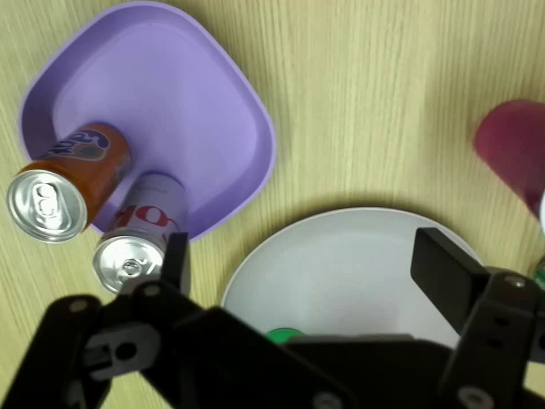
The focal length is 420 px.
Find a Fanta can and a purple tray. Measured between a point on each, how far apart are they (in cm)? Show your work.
Fanta can: pixel (62, 188), depth ≈ 26.1 cm
Purple tray: pixel (143, 75), depth ≈ 33.6 cm
Gap in the image plane ≈ 10.1 cm
Depth gap = 33.6 - 26.1 = 7.5 cm
Total distance = √(gap in the image plane² + depth gap²) = √(10.1² + 7.5²) = 12.6 cm
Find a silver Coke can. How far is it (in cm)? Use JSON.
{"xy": [150, 216], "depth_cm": 30.8}
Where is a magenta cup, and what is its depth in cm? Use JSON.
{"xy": [529, 137], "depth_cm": 27.9}
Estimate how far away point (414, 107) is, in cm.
33.5
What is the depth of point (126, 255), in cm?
28.2
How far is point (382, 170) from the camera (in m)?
0.36
